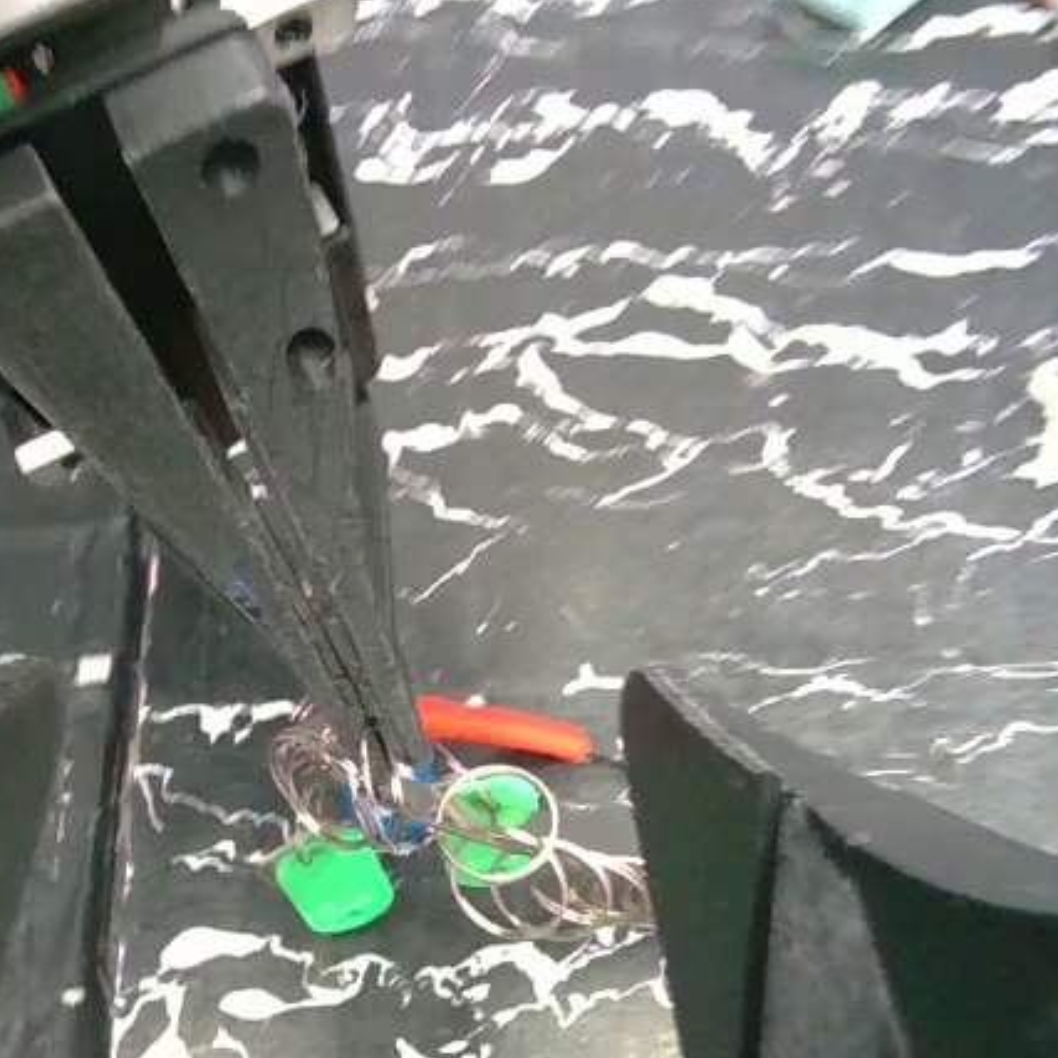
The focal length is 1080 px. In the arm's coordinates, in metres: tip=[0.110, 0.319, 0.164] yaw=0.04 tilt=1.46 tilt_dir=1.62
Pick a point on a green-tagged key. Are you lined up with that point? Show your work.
Green-tagged key: at (328, 878)
Spot straight below the gripper: (400, 952)
Gap right in the picture: about -0.017 m
Gap up in the picture: about 0.014 m
Picture right, in the arm's axes = (cos(yaw), sin(yaw)) = (cos(0.04), sin(0.04)) = (0.999, 0.040)
Picture up, in the arm's axes = (-sin(yaw), cos(yaw)) = (-0.040, 0.999)
Move = gap right * picture right + gap up * picture up = -0.017 * (0.999, 0.040) + 0.014 * (-0.040, 0.999) = (-0.018, 0.013) m
Target = tip + move = (0.110, 0.319) + (-0.018, 0.013) = (0.092, 0.332) m
Distance to move = sqrt((-0.018)^2 + 0.013^2) = 0.022 m
Lined up (within 0.02 m)? 0.022 >= 0.02, so no
